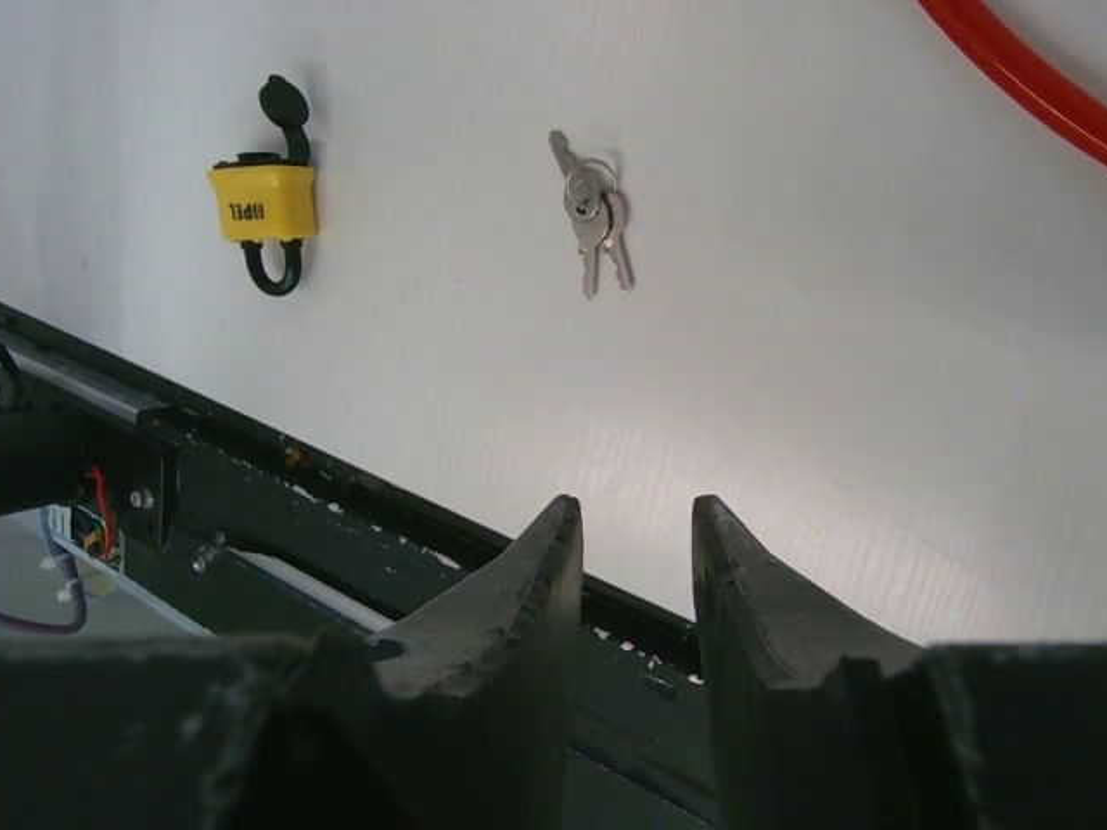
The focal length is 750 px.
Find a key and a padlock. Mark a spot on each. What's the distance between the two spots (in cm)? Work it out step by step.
Key: pixel (613, 242), depth ≈ 29.5 cm
Padlock: pixel (262, 182), depth ≈ 34.5 cm
Gap across the image ≈ 17.1 cm
Depth gap = 34.5 - 29.5 = 5.0 cm
Straight-line distance = √(gap across the image² + depth gap²) = √(17.1² + 5.0²) = 17.8 cm
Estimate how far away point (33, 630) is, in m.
0.558
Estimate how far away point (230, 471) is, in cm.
42.5
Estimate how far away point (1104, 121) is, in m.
0.209
